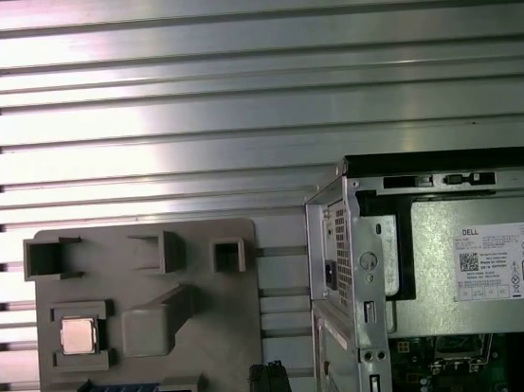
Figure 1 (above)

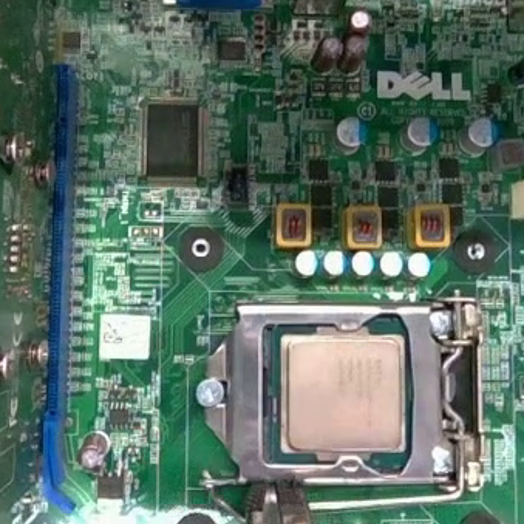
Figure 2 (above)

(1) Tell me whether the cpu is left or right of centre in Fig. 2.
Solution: right
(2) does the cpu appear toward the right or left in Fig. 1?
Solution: left
